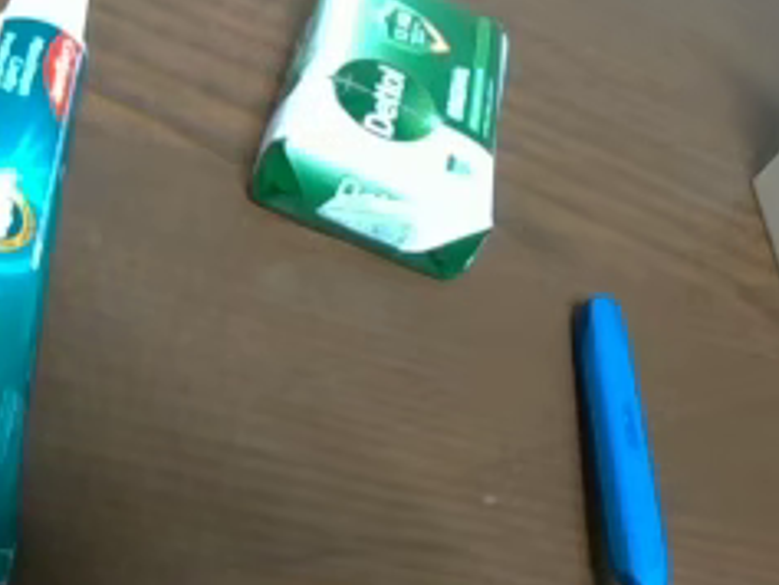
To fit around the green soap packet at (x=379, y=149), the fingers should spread 5.5cm.
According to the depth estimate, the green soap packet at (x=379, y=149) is 25.5cm from the camera.
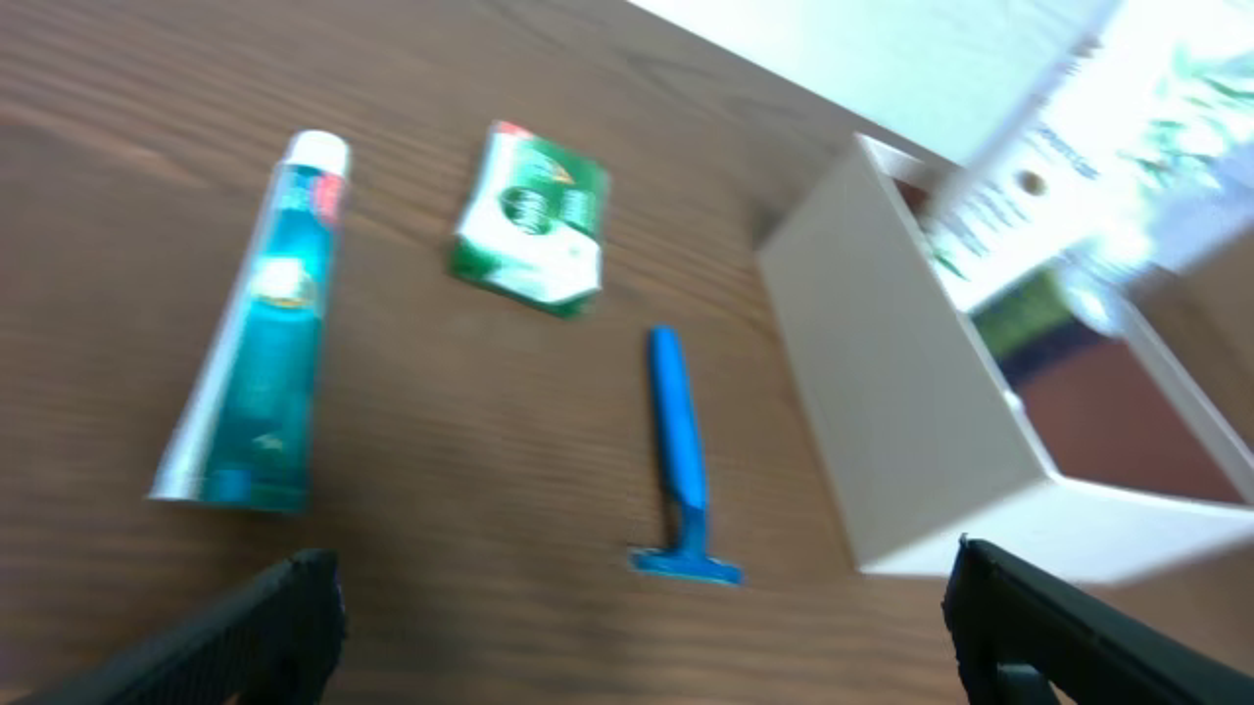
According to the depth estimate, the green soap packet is 25.5cm from the camera.
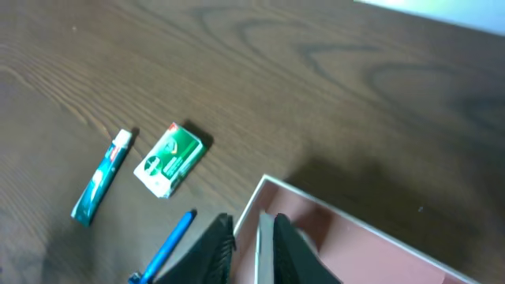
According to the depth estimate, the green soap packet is 33.2cm from the camera.
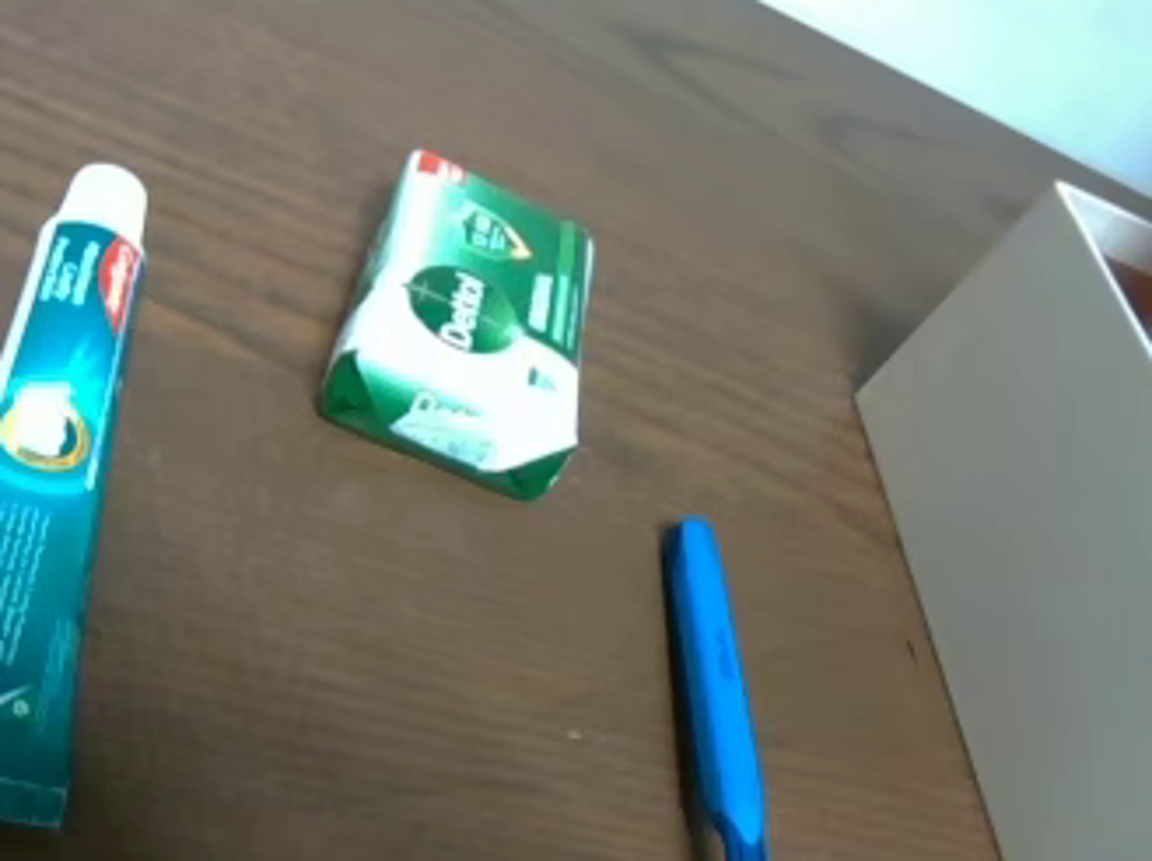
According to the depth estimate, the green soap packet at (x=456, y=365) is 25.5cm from the camera.
